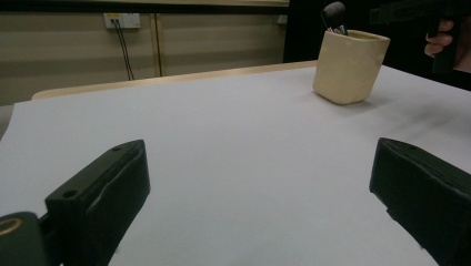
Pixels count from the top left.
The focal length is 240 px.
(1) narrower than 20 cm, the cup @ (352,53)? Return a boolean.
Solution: True
